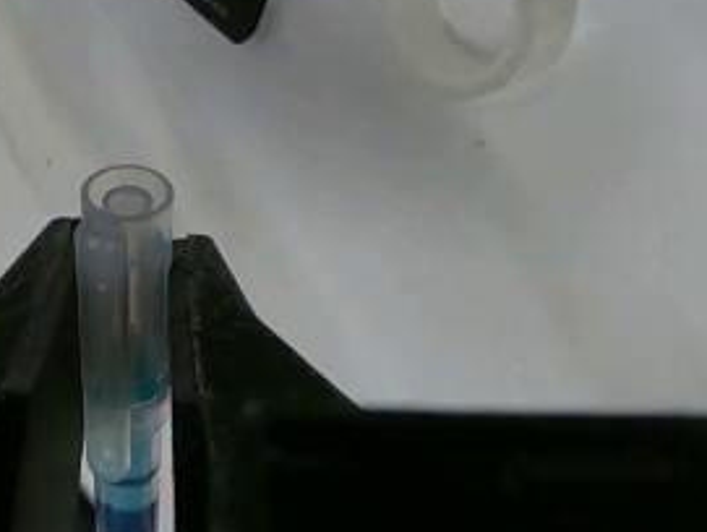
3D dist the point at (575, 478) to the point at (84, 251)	10 centimeters.
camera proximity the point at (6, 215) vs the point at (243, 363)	The point at (243, 363).
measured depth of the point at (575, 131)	28 centimeters.
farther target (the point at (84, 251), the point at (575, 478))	The point at (84, 251).
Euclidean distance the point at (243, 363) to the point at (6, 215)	49 centimeters.
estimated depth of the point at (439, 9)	29 centimeters.
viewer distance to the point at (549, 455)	4 centimeters.
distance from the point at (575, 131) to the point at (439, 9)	5 centimeters.
